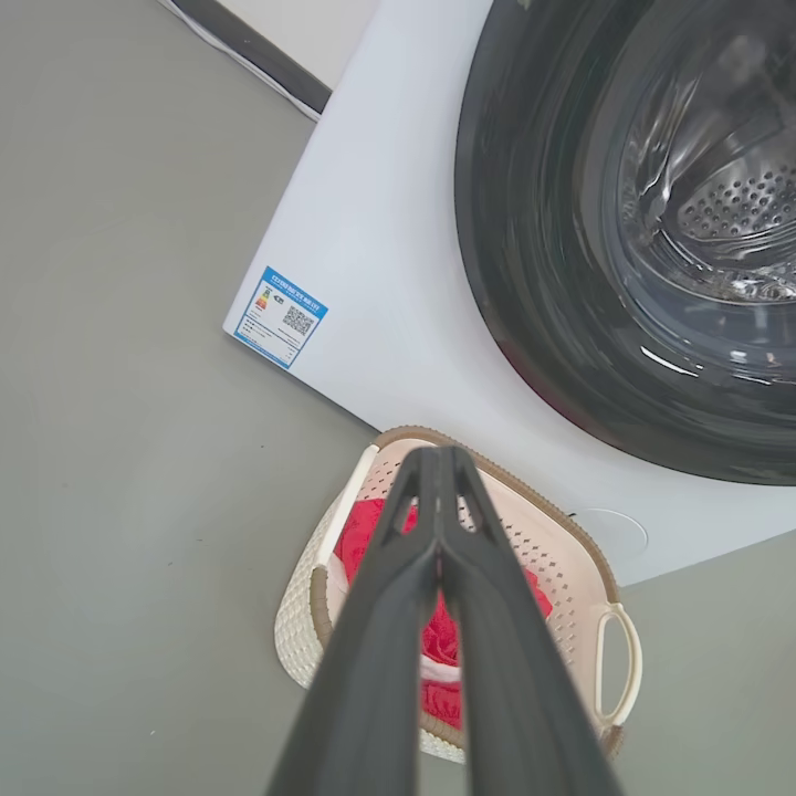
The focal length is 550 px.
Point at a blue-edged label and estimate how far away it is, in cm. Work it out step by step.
Pixel: (281, 317)
Opposite edges: (250, 301), (307, 339)
Span in the image = √((307 - 250)² + (339 - 301)²) = 69 px
Actual span ≈ 7.2 cm
Distance = focal length × actual span / span in the image = 550 × 7.2 / 69 = 57.4 cm
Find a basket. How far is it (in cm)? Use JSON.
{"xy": [563, 564], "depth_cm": 57.8}
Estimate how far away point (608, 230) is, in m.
0.426
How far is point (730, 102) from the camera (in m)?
0.368
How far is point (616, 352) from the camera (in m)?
0.471
